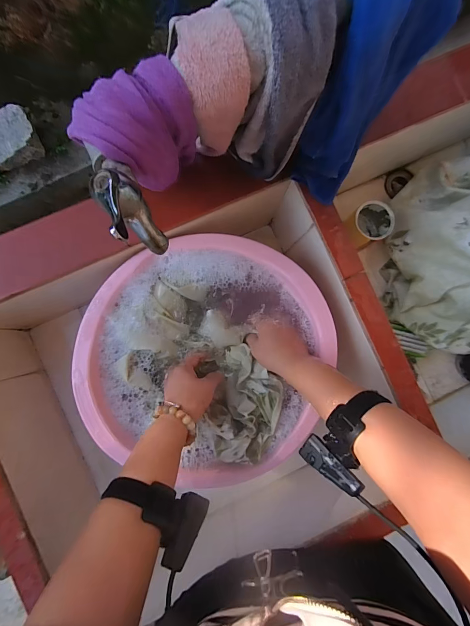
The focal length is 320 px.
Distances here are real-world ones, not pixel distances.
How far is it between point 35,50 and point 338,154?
4.844ft

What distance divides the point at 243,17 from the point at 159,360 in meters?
0.380

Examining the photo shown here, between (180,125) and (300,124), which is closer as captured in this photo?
(180,125)

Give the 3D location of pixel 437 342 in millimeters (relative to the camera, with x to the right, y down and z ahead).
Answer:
(350, 52, 553)

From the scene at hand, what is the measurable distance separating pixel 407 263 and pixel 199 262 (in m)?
0.369

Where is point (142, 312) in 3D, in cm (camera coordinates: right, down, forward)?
(-13.2, -0.1, 44.9)

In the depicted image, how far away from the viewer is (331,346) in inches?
17.63

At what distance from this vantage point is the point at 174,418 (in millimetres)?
366

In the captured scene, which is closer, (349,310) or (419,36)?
(419,36)

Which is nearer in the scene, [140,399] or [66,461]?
[140,399]

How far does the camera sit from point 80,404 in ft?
1.357

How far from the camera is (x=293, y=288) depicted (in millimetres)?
460

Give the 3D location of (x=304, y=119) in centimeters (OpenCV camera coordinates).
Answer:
(7.1, -19.7, 32.4)

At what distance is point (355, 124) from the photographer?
0.338 meters

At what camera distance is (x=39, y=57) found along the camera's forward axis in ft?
3.964

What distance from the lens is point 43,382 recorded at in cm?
55.2

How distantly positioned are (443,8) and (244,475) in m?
0.511

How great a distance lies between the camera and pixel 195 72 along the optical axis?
23.5 cm

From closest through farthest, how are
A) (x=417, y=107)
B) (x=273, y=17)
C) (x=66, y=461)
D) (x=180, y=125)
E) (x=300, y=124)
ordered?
1. (x=273, y=17)
2. (x=180, y=125)
3. (x=300, y=124)
4. (x=417, y=107)
5. (x=66, y=461)

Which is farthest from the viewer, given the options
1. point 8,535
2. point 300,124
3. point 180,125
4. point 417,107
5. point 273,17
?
point 417,107

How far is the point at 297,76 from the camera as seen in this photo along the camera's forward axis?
25.1cm

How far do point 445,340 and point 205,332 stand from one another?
412 millimetres

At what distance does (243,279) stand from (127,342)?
0.189 m
